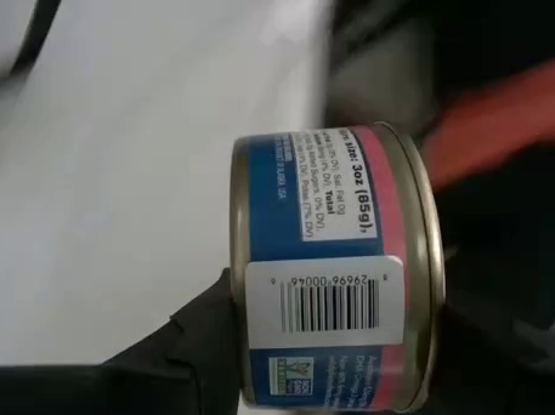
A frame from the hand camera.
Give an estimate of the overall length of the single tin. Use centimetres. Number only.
6.9
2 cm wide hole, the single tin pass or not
no
